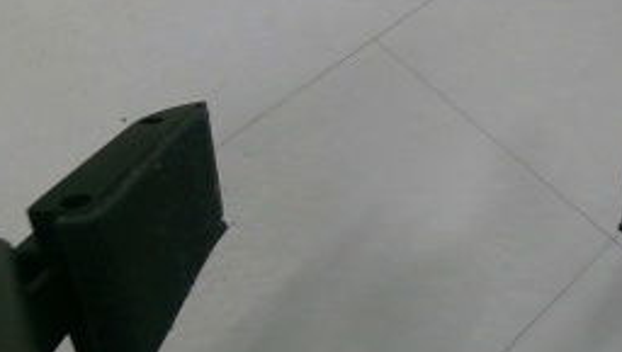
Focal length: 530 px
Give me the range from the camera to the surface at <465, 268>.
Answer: Roughly 12.7 centimeters from the viewpoint.
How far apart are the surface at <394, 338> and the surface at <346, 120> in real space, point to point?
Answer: ~6.4 centimeters
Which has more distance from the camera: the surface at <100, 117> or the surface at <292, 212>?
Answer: The surface at <100, 117> lies farther out.
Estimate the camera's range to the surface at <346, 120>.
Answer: Roughly 15.4 centimeters from the viewpoint.
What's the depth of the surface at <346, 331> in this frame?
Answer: It's 12.5 centimeters away.
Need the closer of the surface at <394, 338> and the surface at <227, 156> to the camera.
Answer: Closer: the surface at <394, 338>
